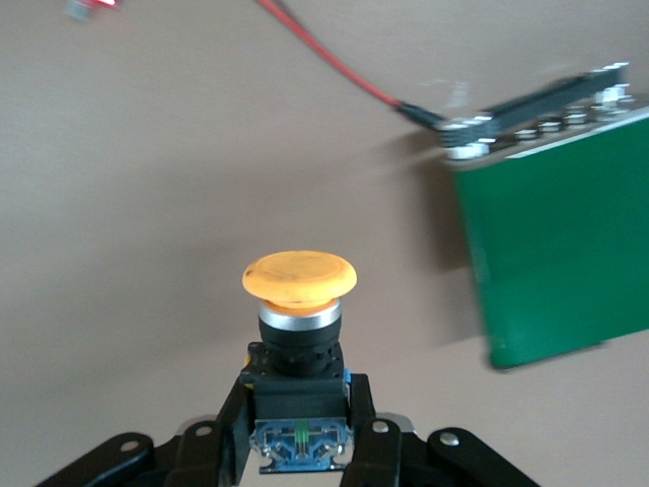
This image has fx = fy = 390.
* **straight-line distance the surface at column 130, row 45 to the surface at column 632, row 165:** 12.5 inches
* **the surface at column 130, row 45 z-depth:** 9.9 inches
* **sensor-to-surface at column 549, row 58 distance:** 10.5 inches
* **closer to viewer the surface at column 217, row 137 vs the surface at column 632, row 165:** the surface at column 632, row 165
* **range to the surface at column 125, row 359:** 13.4 inches
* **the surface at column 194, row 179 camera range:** 11.3 inches
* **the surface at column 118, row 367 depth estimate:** 13.5 inches
